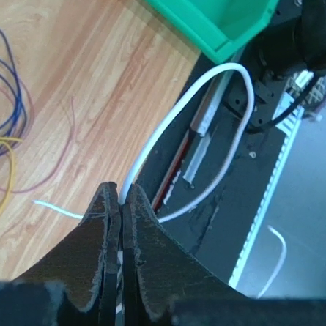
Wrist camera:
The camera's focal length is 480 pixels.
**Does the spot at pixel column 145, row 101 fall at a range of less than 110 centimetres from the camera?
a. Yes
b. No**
a

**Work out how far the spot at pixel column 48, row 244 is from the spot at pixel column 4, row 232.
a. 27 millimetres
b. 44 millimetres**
b

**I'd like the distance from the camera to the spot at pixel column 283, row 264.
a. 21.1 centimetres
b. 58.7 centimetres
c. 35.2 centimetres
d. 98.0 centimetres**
b

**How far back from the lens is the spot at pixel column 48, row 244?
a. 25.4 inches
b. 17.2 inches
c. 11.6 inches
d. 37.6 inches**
b

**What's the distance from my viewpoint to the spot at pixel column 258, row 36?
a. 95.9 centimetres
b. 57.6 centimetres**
b

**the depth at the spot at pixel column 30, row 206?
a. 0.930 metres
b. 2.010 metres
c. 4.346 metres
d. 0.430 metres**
d

